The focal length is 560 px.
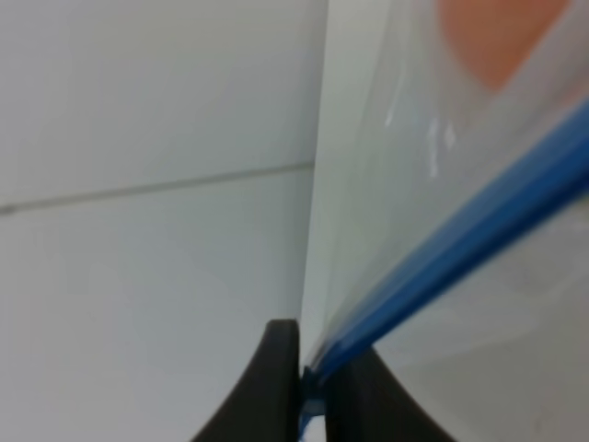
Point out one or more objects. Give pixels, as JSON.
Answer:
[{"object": "blue strip", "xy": [460, 239]}]

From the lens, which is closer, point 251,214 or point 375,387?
point 375,387

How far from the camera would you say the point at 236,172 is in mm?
354

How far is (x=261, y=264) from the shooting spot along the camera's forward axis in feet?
1.238

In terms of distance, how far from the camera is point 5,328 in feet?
1.167

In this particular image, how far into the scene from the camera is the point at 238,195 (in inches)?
14.18

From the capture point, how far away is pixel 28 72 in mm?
306

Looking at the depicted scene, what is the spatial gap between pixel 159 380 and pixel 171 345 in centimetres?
3.0

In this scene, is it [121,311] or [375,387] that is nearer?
[375,387]

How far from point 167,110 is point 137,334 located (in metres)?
0.157

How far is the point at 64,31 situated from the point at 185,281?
0.168 metres

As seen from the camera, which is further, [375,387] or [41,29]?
[41,29]

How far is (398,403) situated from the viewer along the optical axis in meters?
0.087

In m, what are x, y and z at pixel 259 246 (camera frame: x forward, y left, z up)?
(0.373, 0.027, -0.015)

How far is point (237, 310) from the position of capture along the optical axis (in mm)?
392

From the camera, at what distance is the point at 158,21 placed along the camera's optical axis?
315 millimetres

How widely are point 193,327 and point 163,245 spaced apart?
6.6 centimetres

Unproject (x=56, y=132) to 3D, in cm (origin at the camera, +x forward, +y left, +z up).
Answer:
(32.1, 13.8, 5.2)
